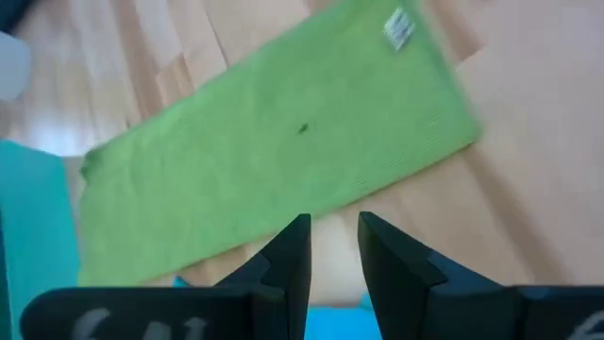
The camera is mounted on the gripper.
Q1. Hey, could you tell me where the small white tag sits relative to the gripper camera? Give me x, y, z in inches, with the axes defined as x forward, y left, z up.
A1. (8.7, -2.7, 4.2)

